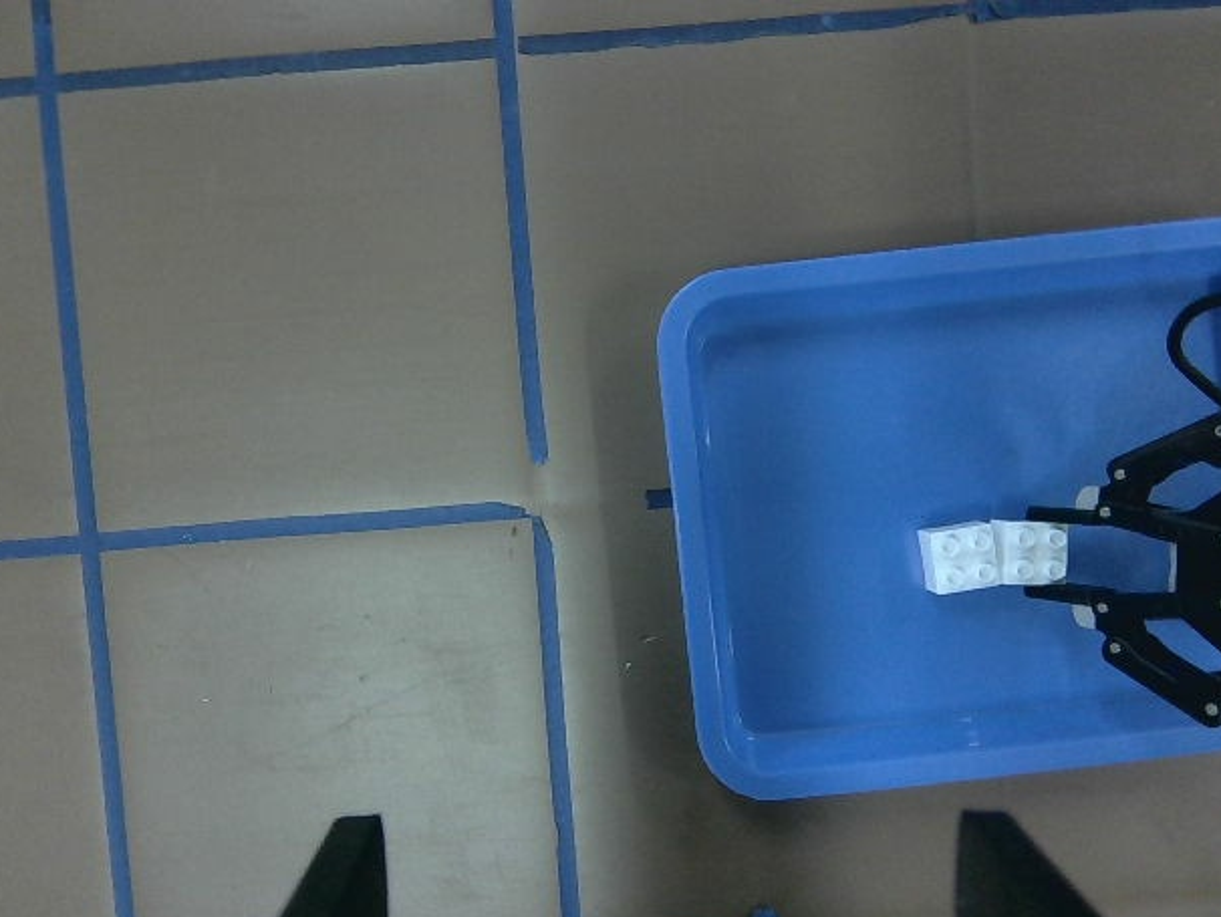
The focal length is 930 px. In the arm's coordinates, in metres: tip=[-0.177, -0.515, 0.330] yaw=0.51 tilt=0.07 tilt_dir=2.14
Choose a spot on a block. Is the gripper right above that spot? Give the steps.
Block: at (958, 553)
Spot straight below the gripper: (630, 570)
Error right in the picture: about 0.166 m
Error up in the picture: about 0.009 m
Picture right, in the arm's axes = (cos(yaw), sin(yaw)) = (cos(0.51), sin(0.51)) = (0.873, 0.488)
Picture up, in the arm's axes = (-sin(yaw), cos(yaw)) = (-0.488, 0.873)
Move = error right * picture right + error up * picture up = 0.166 * (0.873, 0.488) + 0.009 * (-0.488, 0.873) = (0.141, 0.089) m
Goal = tip + move = (-0.177, -0.515) + (0.141, 0.089) = (-0.036, -0.426) m
Length of the move = sqrt(0.141^2 + 0.089^2) = 0.167 m
Lined up (within 0.02 m)? 0.167 >= 0.02, so no
